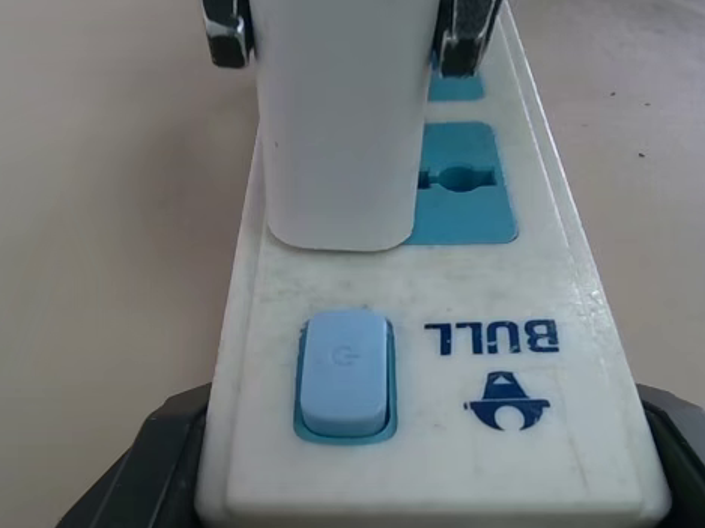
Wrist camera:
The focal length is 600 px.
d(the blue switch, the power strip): 3 centimetres
